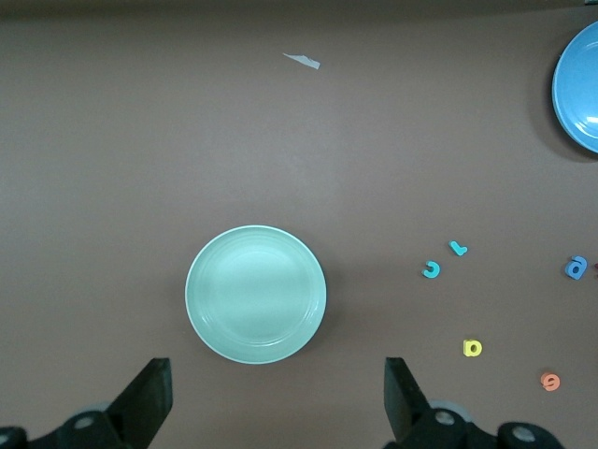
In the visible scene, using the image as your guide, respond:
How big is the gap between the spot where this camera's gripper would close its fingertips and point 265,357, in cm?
37.7

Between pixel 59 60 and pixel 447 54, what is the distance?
1.831 feet

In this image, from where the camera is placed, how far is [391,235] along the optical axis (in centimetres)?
53.8

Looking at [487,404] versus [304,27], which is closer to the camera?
[304,27]

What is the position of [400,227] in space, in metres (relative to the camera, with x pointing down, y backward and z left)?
(-0.001, -0.538, -0.146)

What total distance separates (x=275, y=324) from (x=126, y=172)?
30.8 centimetres

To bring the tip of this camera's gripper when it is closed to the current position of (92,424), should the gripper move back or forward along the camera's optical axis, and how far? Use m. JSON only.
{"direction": "back", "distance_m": 0.062}

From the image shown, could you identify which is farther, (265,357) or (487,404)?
(487,404)

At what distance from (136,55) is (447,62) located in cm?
44.9

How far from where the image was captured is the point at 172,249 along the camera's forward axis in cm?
52.9

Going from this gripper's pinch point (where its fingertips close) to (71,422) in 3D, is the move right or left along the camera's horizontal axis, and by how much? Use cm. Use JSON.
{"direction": "left", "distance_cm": 5.6}

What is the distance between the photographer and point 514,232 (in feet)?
1.781

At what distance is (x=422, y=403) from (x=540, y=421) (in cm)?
60.6

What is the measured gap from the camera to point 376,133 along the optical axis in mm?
529

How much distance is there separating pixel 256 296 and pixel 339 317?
0.420 feet

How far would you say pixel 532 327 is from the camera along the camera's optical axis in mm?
551

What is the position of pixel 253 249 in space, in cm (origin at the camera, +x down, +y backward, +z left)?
(3.0, -52.7, 7.0)

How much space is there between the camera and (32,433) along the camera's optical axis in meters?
0.537

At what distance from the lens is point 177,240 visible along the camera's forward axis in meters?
0.529

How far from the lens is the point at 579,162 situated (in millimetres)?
541

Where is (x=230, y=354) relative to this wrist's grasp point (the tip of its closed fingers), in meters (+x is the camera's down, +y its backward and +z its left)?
(0.118, -0.350, 0.092)

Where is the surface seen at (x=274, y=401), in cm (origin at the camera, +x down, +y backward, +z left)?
(26.2, -54.5, 4.2)

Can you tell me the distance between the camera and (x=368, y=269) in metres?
0.539

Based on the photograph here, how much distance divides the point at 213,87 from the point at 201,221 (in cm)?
19.3
